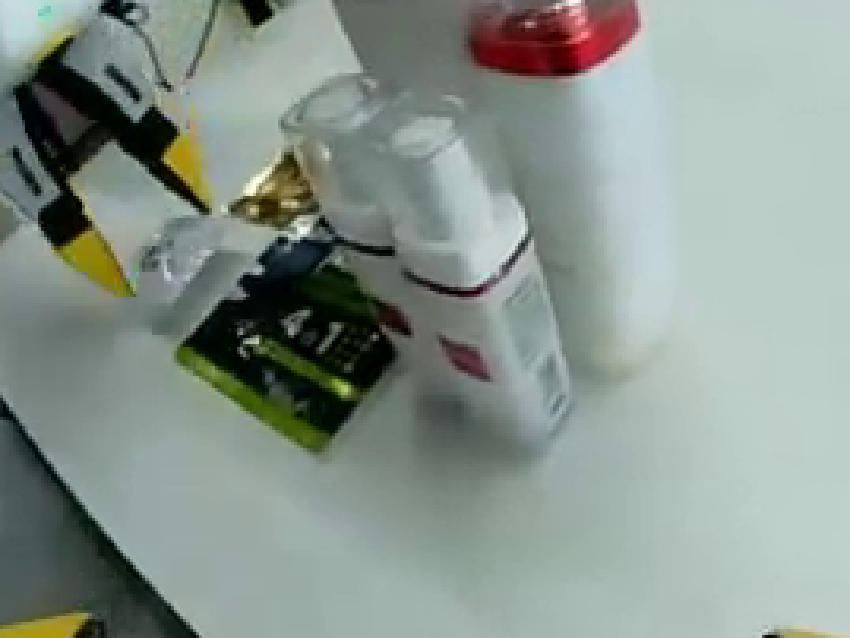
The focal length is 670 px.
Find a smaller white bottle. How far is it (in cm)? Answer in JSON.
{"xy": [481, 311], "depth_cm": 16.5}
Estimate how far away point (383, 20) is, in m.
0.178
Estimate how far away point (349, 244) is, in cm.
19.2
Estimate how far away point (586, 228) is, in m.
0.175
